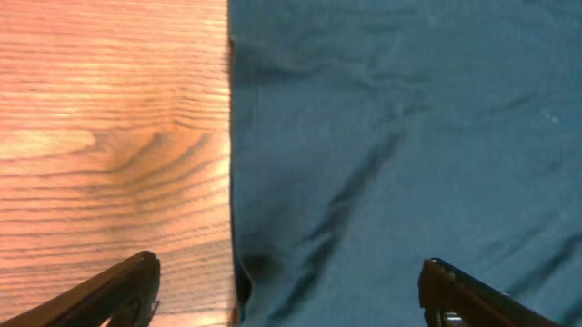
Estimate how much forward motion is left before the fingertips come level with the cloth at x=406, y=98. roughly 149 millimetres
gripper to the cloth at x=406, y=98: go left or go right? right
